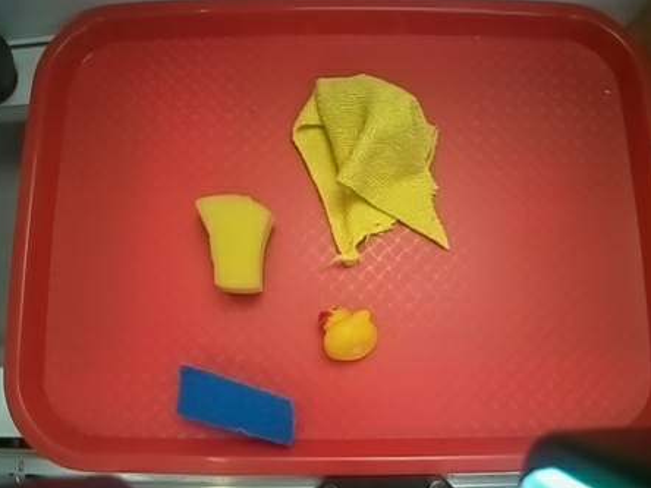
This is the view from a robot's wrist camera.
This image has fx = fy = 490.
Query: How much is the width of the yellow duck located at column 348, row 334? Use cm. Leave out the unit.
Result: 3.2
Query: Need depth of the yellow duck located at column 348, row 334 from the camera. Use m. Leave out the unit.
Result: 0.279
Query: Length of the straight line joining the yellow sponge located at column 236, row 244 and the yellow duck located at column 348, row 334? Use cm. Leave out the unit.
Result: 8.4
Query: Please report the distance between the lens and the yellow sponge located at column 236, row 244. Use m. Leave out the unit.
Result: 0.283
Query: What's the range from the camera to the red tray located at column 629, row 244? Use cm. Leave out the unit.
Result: 30.6
